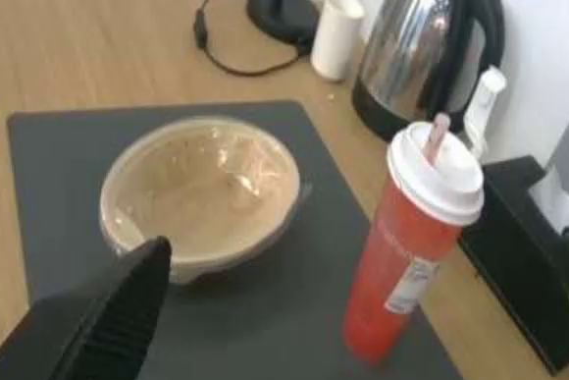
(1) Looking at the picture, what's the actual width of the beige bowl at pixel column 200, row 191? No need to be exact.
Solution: Close to 0.21 m.
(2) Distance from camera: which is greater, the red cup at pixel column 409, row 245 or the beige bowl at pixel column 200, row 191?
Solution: That would be the beige bowl.
